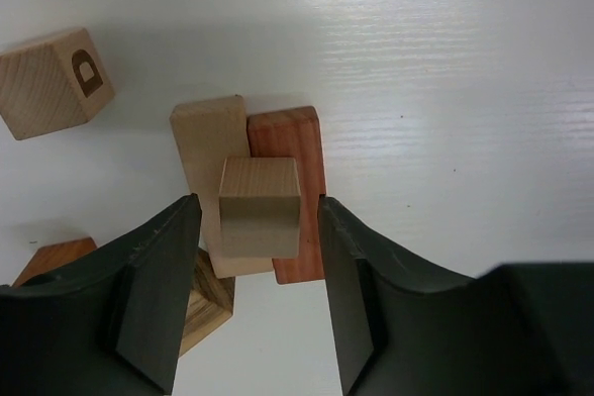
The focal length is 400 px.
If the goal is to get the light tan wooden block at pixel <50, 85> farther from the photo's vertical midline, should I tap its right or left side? right
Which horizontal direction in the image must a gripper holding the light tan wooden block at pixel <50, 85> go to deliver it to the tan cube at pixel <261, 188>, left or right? right
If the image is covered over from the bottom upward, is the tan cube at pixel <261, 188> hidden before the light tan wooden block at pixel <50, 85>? yes
